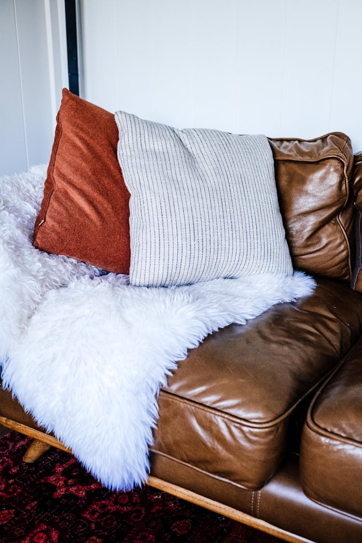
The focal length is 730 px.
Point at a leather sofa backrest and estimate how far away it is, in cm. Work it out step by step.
Pixel: (317, 203)
Opposite edges: (308, 140), (328, 277)
Span in pixels = √((328 − 308)² + (277 − 140)²) = 138 px
Physical span ≈ 42.7 cm
Distance from the camera = focal length × physical span / span in pixels = 730 × 42.7 / 138 = 225.9 cm
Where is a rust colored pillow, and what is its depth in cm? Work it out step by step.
Pixel: (86, 189)
Opposite edges: (77, 96), (90, 263)
Span in pixels = √((90 − 77)² + (263 − 96)²) = 168 px
Physical span ≈ 47.0 cm
Distance from the camera = focal length × physical span / span in pixels = 730 × 47.0 / 168 = 204.2 cm
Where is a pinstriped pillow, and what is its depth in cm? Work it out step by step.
Pixel: (200, 204)
Opposite edges: (115, 116), (289, 274)
Span in pixels = √((289 − 115)² + (274 − 116)²) = 235 px
Physical span ≈ 65.6 cm
Distance from the camera = focal length × physical span / span in pixels = 730 × 65.6 / 235 = 203.8 cm
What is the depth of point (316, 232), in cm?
224.9
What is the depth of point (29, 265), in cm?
192.6
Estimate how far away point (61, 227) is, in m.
2.017
